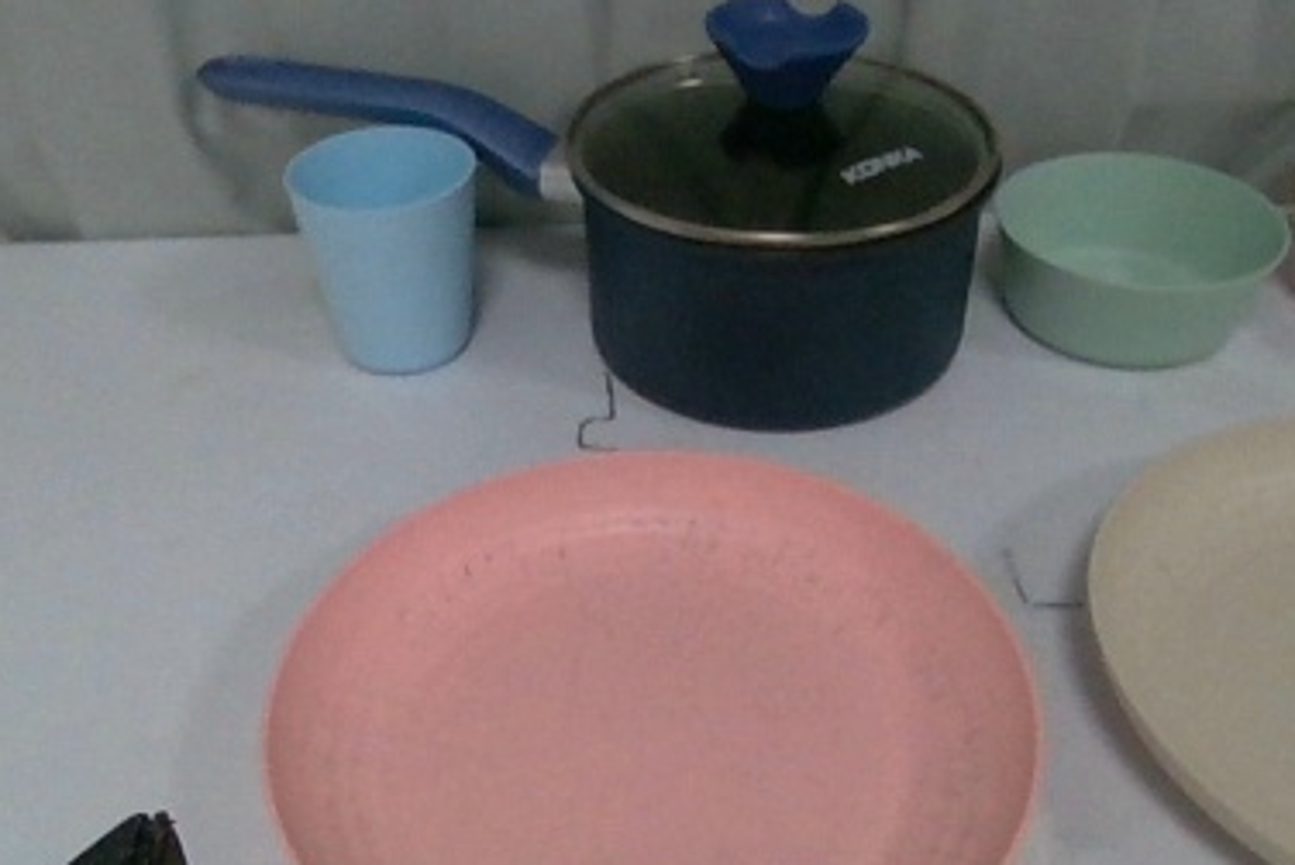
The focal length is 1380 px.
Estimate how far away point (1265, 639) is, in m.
0.436
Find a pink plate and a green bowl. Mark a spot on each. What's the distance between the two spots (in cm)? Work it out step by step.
Pink plate: pixel (656, 742), depth ≈ 42.8 cm
Green bowl: pixel (1079, 218), depth ≈ 62.8 cm
Offset across the image ≈ 29.2 cm
Depth offset = 62.8 − 42.8 = 20.0 cm
Distance = √(offset across the image² + depth offset²) = √(29.2² + 20.0²) = 35.4 cm
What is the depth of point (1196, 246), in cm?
60.8
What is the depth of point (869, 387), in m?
0.541
